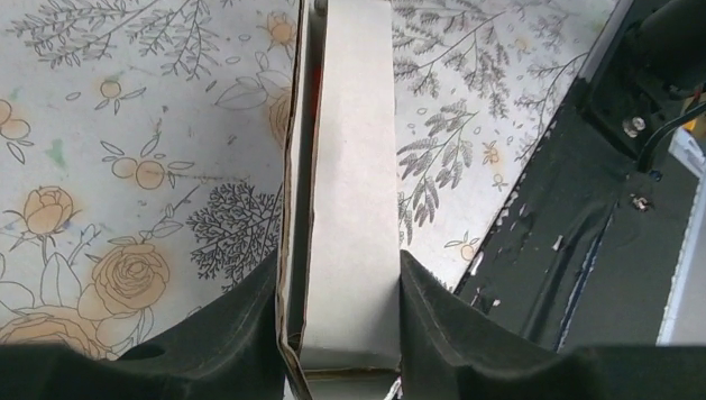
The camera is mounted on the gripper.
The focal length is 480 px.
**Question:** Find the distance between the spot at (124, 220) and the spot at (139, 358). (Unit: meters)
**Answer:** 0.136 m

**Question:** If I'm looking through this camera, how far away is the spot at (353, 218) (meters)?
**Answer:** 0.124 m

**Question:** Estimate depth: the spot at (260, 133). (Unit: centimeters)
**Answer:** 22.6 cm

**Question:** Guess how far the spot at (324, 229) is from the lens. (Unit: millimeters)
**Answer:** 120 mm

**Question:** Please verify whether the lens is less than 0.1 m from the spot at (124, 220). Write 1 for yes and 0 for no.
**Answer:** 0

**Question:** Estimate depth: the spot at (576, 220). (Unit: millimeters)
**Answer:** 286 mm

